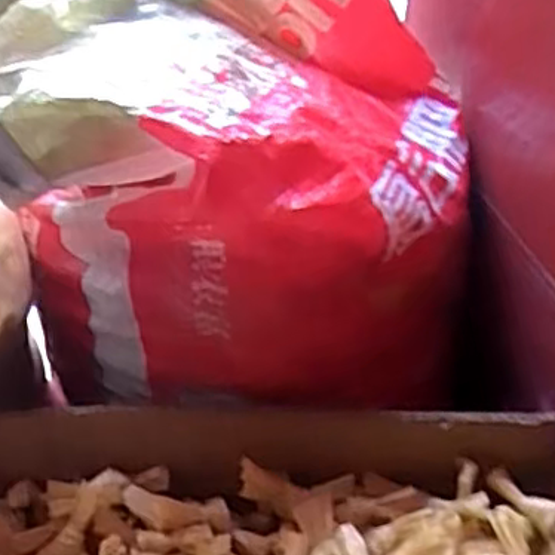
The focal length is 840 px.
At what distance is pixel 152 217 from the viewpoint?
1.573 ft

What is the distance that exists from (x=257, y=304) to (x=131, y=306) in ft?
0.29

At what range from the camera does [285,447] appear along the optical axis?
578mm

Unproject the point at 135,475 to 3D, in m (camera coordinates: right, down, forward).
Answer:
(-0.099, 0.139, 0.585)

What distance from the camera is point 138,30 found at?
0.57 m

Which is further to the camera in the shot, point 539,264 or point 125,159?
point 539,264

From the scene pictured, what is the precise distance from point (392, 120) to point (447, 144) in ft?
0.16

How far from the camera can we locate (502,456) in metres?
0.57

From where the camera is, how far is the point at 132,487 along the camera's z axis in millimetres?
568

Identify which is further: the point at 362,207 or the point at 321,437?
the point at 321,437

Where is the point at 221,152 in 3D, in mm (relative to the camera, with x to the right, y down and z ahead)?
(-31, -68, 457)

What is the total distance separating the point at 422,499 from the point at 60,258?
294mm

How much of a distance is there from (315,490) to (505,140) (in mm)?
298

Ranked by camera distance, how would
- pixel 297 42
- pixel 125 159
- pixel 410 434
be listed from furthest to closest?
pixel 297 42 > pixel 410 434 > pixel 125 159

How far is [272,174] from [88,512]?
0.827 ft

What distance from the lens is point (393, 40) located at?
2.251ft

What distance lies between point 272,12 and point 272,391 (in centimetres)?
29.8

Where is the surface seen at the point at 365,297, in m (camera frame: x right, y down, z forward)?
(0.058, 0.013, 0.563)

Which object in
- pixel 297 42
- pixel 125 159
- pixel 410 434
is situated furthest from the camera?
pixel 297 42

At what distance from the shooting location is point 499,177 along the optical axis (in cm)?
64.8

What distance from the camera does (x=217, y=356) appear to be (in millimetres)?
571

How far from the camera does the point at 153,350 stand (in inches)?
23.08
